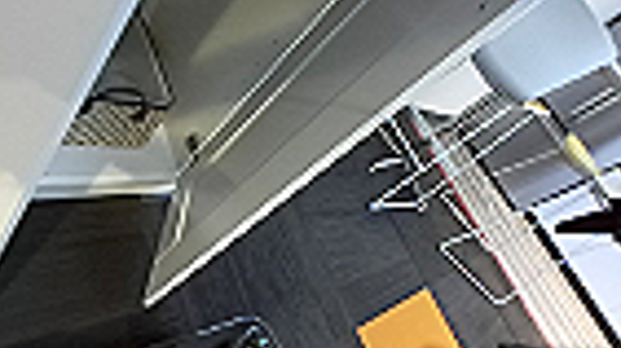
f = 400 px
Question: Check: the surface at column 231, row 270 nearer than 560 mm to camera?
Answer: no

Question: What's the straight distance from the surface at column 85, row 160 over to the surface at column 116, row 319, in millimeters? Roughly is fine. Just the number.
Answer: 389

Question: I need the actual distance from the surface at column 231, row 270 to the surface at column 244, row 244, not the on-screen one. Use millimeters. Roughly is fine. Just the number.
Answer: 112

